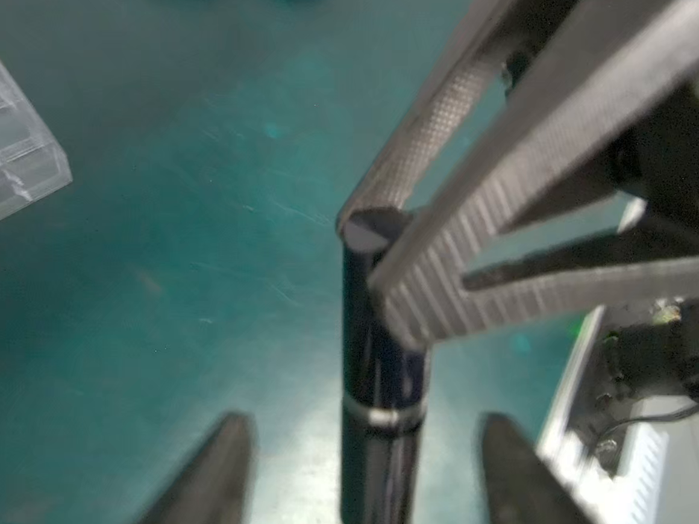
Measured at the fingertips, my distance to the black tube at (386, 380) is 1.8 cm.
